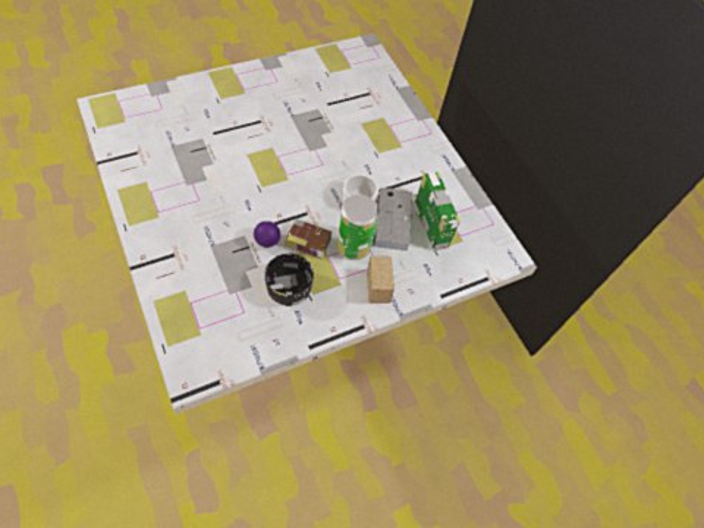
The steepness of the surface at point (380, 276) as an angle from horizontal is 0°.
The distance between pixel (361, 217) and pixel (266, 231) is 0.18 m.
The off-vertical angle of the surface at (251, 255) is 90°.
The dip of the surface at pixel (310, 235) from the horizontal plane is 0°.
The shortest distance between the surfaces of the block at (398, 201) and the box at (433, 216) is 0.01 m.
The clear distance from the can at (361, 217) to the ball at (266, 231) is 0.11 m.
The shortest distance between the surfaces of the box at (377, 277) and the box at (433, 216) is 0.10 m.
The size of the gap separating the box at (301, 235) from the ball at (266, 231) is 0.01 m.
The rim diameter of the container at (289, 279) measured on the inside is 0.08 m.
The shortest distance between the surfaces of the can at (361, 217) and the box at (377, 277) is 0.03 m.
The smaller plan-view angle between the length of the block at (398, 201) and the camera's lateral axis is 85°.
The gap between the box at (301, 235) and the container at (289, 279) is 0.03 m.
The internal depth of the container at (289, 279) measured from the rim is 0.04 m.
